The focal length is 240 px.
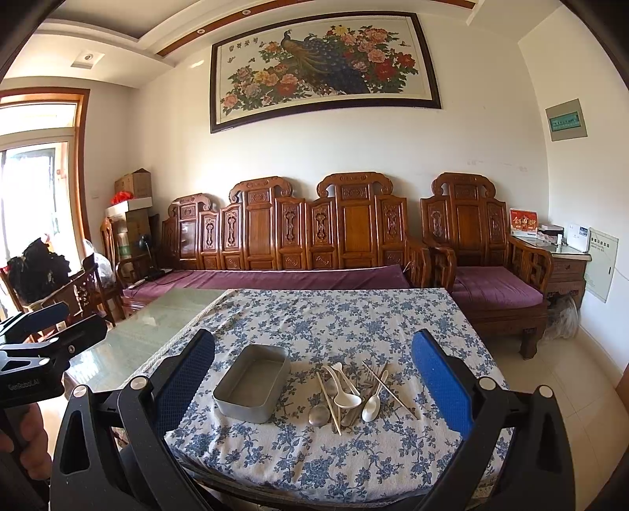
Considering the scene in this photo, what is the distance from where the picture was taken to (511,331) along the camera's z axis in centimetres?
92.6

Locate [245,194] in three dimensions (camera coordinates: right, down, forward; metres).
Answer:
(-0.522, -0.547, 1.759)

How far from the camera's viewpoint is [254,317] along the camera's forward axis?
2.802 ft

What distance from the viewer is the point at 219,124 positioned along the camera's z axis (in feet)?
5.415

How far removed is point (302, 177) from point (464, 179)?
3.893ft

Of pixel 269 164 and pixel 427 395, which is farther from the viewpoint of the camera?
pixel 269 164

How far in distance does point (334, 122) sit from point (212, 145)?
1022mm

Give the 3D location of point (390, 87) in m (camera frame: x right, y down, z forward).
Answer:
(0.557, -1.269, 1.322)

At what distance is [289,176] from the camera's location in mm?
1697

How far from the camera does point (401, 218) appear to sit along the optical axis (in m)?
1.533

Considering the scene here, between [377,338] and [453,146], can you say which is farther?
[453,146]

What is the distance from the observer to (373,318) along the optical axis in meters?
0.777

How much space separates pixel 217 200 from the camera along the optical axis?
1.860 metres

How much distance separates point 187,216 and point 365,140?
1.592m

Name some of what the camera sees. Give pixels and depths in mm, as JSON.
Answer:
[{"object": "tabletop", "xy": [354, 314], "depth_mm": 818}, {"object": "empty rectangular metal tin", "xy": [251, 387], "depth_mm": 508}, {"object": "carved wooden sofa", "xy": [294, 236], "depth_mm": 1702}, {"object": "white spoon", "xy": [348, 399], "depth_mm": 456}]

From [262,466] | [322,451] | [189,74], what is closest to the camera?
[262,466]

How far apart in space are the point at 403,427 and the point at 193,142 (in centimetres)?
231.5

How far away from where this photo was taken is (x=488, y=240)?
138.2cm
